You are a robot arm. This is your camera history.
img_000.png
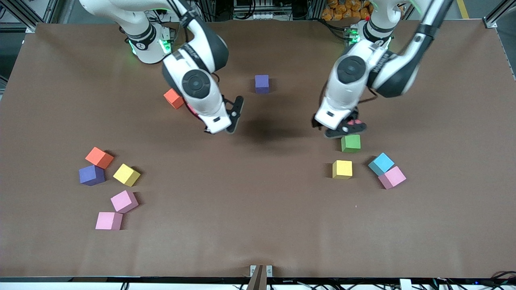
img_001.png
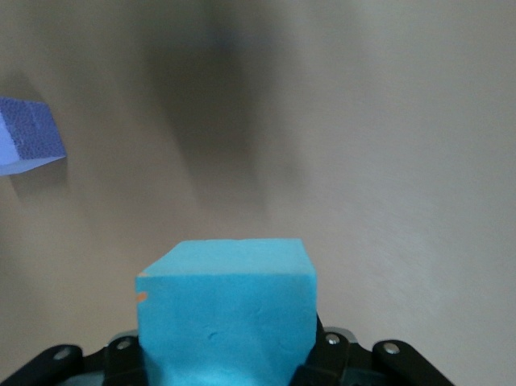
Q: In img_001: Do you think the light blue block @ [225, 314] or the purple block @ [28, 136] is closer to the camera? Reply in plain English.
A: Comparing how far the light blue block @ [225, 314] and the purple block @ [28, 136] are from the camera, the nearer is the light blue block.
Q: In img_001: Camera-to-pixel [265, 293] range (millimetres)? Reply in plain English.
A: The depth of pixel [265, 293] is 99 mm.
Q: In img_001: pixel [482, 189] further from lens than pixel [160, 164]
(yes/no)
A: no
